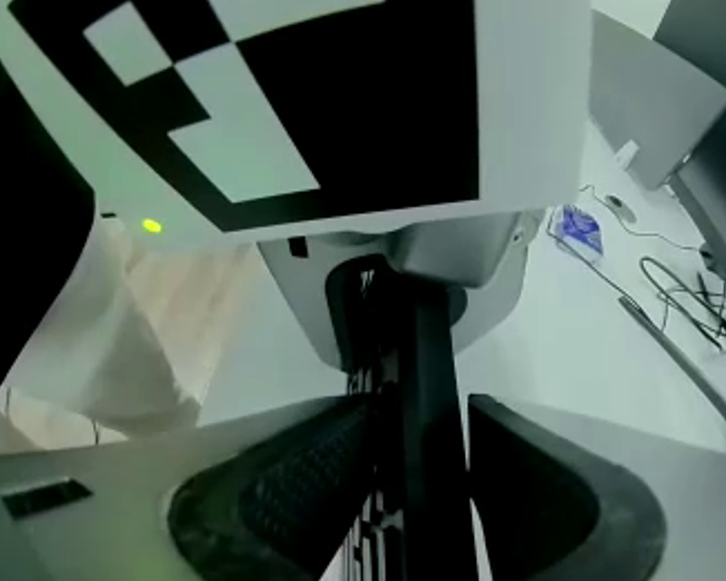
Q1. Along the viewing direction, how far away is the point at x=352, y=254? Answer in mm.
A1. 128 millimeters, roughly.

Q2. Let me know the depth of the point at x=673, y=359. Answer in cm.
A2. That's 28.4 centimeters.

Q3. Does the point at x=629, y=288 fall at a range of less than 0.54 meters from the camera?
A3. yes

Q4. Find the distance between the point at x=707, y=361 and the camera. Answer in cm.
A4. Maybe 29.1 centimeters.

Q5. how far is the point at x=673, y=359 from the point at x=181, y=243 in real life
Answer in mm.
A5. Best guess: 448 millimeters.

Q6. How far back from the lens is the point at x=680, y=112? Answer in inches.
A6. It's roughly 15.5 inches from the lens.

